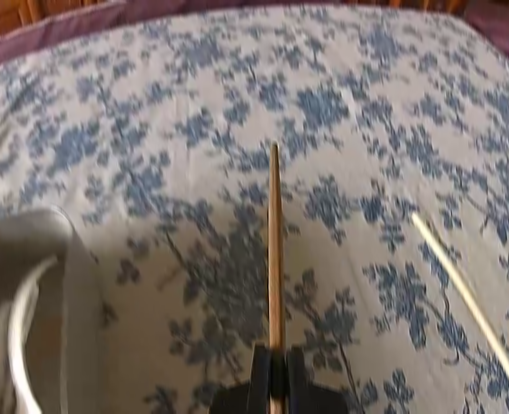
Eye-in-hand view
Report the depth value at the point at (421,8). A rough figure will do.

753 millimeters

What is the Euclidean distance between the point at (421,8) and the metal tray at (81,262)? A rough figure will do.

895 millimeters

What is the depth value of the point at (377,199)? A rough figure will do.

271 millimeters

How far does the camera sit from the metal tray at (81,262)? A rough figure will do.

193 millimeters

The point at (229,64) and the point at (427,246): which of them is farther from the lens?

the point at (229,64)

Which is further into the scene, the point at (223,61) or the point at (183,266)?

the point at (223,61)

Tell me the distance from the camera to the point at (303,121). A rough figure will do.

333 millimeters

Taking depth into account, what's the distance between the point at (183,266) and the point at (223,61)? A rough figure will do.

268 millimeters

